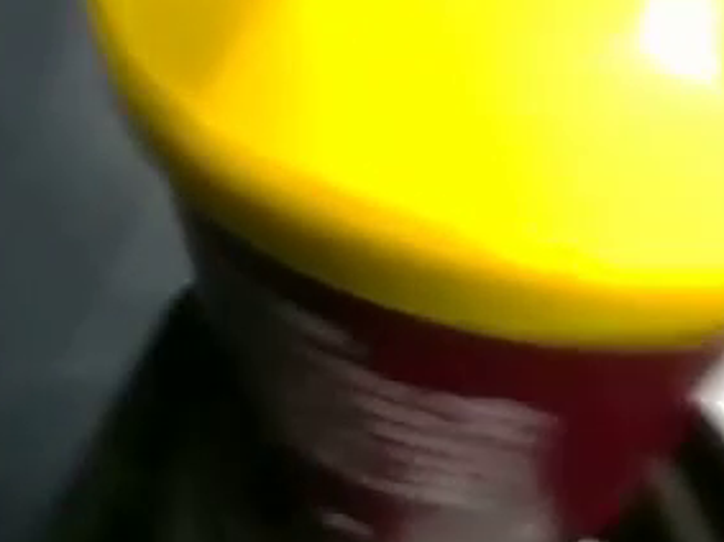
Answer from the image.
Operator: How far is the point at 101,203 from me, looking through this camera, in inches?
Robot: 12.7
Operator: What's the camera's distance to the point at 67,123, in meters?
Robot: 0.349
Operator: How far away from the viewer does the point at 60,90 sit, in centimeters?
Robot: 36.1
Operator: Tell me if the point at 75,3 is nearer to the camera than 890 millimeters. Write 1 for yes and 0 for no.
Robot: 1
